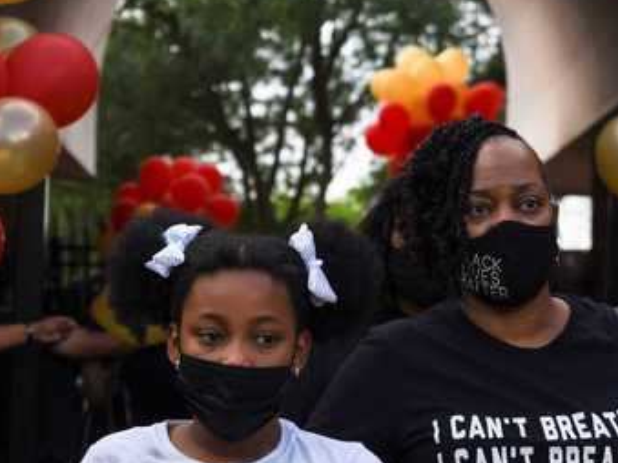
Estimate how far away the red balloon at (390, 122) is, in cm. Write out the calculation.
Edges: (393, 102), (393, 147)
Physical size: about 28.7 cm
Apparent size = 147 - 102 = 45 px
Focal length: about 1850 px
Depth = focal length * physical size / apparent size = 1850 * 28.7 / 45 = 1179.9 cm
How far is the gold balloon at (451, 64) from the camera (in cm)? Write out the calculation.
Edges: (453, 47), (453, 85)
Physical size: about 25.0 cm
Apparent size = 85 - 47 = 38 px
Depth = focal length * physical size / apparent size = 1850 * 25.0 / 38 = 1217.1 cm
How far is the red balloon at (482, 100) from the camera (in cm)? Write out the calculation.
Edges: (465, 100), (505, 100)
Physical size: about 26.2 cm
Apparent size = 505 - 465 = 40 px
Depth = focal length * physical size / apparent size = 1850 * 26.2 / 40 = 1211.8 cm
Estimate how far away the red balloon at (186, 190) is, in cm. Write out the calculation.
Edges: (167, 194), (210, 194)
Physical size: about 30.5 cm
Apparent size = 210 - 167 = 43 px
Depth = focal length * physical size / apparent size = 1850 * 30.5 / 43 = 1312.2 cm
